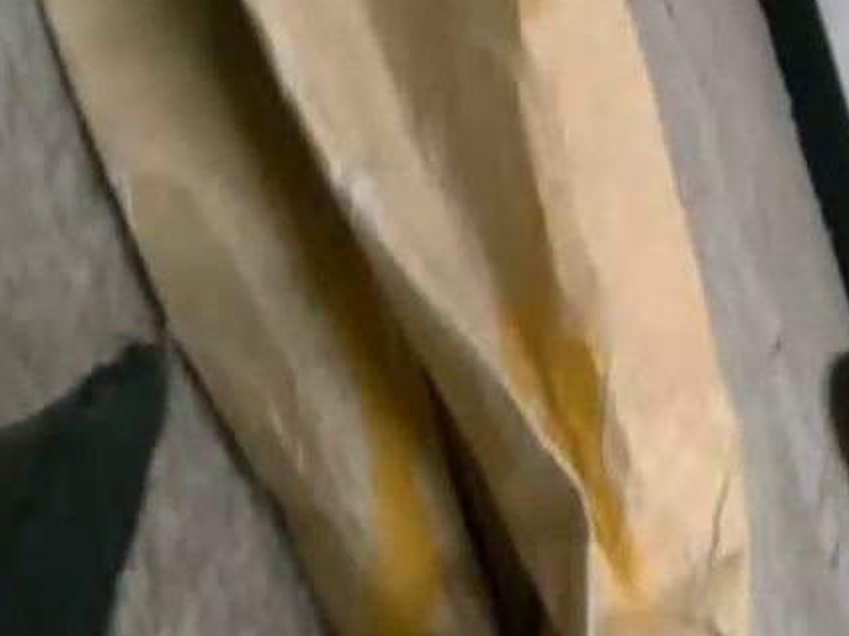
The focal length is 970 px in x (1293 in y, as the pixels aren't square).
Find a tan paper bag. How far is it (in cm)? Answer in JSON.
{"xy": [348, 48], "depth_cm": 16.2}
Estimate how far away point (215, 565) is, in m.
0.161
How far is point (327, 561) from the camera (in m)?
0.173
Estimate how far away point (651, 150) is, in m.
0.179
